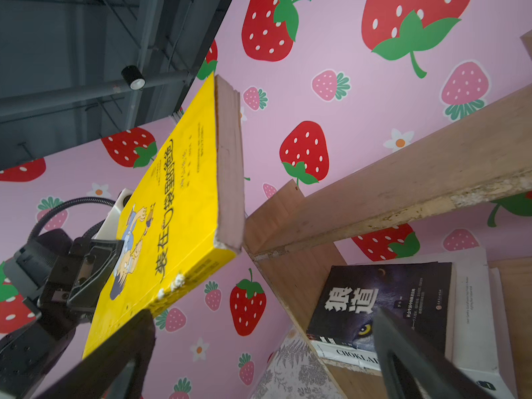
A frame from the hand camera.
Towing the dark book at column 412, row 288 and the yellow cartoon book at column 182, row 220 away from the lens together, is the yellow cartoon book at column 182, row 220 the trailing one?

yes

If you push the dark book at column 412, row 288 toward the centre of the photo, on which side of it are you, left or right?

right

After releasing the dark book at column 412, row 288, which way in the camera image should the wrist move to get to the yellow cartoon book at column 182, row 220, left or right?

left

If someone denied that the yellow cartoon book at column 182, row 220 is nearer the camera than the dark book at column 412, row 288, would they be wrong or right?

wrong

